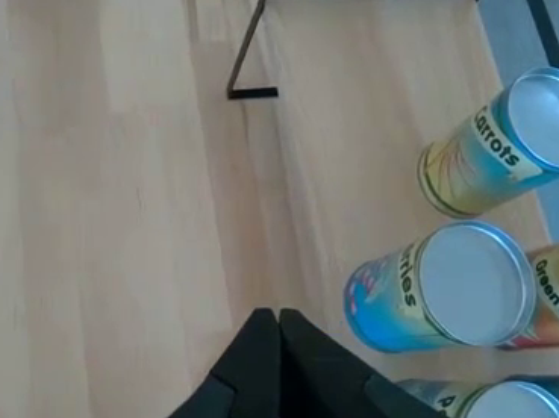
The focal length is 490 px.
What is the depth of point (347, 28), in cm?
39.8
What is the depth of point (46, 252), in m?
0.465
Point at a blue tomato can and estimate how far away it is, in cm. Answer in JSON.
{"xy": [441, 294], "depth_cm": 25.5}
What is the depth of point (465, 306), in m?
0.255
